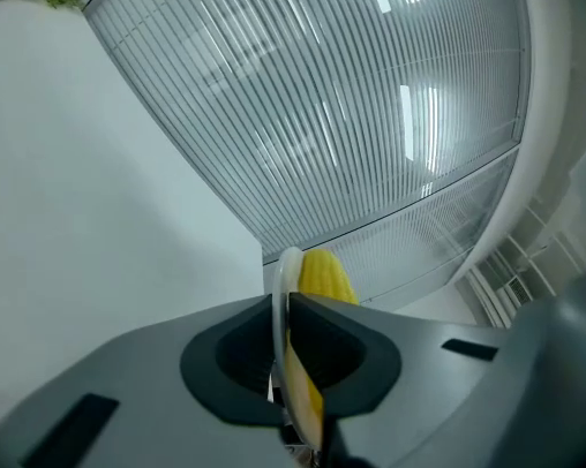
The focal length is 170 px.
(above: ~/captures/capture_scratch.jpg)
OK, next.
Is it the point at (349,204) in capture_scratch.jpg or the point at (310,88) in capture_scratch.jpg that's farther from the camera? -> The point at (349,204) in capture_scratch.jpg, it's more distant.
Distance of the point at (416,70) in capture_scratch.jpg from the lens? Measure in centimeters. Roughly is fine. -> Estimated at 31 centimeters.
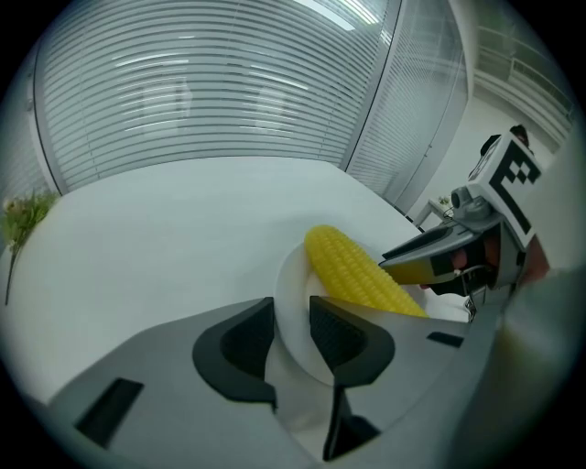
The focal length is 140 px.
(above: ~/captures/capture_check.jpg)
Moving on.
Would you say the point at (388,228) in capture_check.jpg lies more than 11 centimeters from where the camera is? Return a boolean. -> True
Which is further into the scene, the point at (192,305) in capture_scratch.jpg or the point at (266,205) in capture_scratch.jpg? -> the point at (266,205) in capture_scratch.jpg
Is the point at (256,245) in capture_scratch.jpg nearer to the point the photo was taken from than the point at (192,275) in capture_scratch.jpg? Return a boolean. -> False
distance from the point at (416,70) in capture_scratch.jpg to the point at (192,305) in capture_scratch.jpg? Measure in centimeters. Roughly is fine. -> Somewhere around 81 centimeters.
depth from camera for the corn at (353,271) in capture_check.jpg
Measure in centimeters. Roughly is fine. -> Estimated at 13 centimeters.
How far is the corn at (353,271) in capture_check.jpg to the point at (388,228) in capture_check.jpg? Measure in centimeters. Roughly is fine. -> The distance is about 21 centimeters.
